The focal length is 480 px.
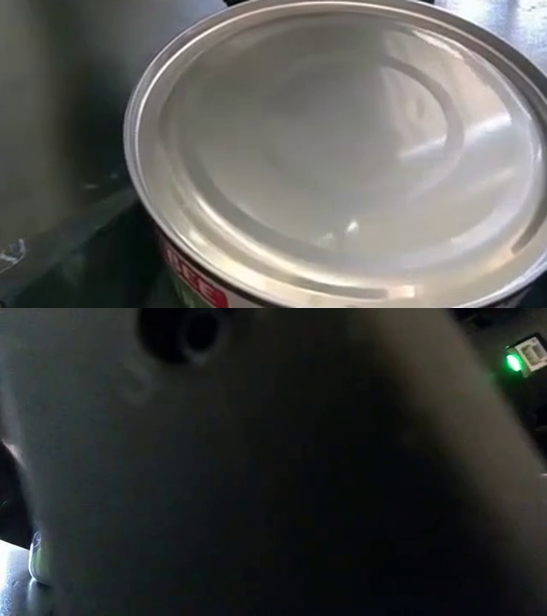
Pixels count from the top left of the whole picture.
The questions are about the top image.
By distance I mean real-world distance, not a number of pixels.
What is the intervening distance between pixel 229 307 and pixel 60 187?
75mm

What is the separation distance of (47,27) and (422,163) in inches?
6.12

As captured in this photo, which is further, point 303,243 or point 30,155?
point 30,155

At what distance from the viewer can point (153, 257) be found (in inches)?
4.12

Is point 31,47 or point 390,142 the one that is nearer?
point 390,142

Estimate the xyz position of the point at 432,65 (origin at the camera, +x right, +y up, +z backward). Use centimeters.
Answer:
(3.2, 1.8, -9.4)

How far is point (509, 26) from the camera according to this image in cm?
17.0

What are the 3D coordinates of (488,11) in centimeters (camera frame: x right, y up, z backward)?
(8.3, 5.5, -17.6)

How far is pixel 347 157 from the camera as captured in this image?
0.09 metres

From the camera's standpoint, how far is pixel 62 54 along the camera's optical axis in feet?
0.56

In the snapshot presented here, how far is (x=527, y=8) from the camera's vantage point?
17.6cm

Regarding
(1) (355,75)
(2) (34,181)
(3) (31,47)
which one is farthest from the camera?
(3) (31,47)

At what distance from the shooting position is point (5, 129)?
0.15 meters

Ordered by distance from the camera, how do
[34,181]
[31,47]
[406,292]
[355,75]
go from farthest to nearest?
1. [31,47]
2. [34,181]
3. [355,75]
4. [406,292]

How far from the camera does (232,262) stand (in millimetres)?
74

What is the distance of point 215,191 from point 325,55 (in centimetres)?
3.6

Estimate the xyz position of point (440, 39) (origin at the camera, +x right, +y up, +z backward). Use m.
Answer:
(0.035, 0.024, -0.098)

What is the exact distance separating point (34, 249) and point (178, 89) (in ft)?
0.12

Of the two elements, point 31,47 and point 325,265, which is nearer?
point 325,265

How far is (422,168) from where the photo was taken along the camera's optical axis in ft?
0.27

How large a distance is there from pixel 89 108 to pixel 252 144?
0.272ft

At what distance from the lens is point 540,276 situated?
0.07 meters

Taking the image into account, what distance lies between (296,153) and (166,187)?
23 millimetres
